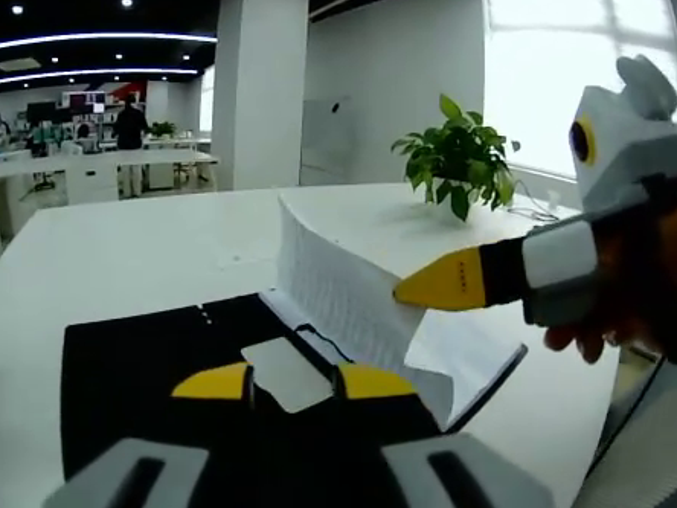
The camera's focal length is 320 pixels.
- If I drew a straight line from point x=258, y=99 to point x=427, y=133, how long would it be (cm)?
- 219.9 cm.
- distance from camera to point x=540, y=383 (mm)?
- 295 mm.
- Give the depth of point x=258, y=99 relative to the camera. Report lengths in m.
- 2.604 m.
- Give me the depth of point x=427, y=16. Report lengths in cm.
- 235.9 cm.
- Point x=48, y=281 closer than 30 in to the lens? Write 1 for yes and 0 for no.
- 1
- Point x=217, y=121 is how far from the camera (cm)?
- 278.1 cm.
